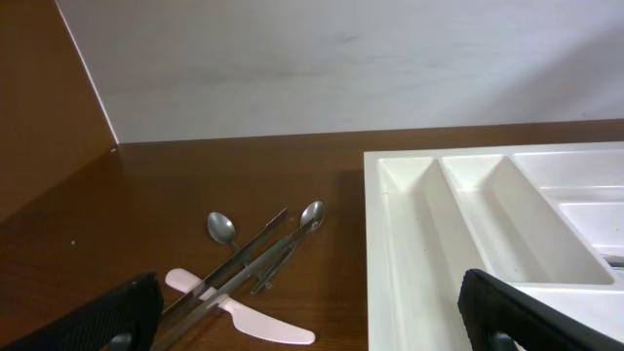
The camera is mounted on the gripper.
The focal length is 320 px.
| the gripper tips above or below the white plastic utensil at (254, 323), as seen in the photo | above |
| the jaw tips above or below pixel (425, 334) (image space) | above |
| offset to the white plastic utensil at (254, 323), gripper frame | 5.0 centimetres left, 16.2 centimetres down, 11.8 centimetres forward |
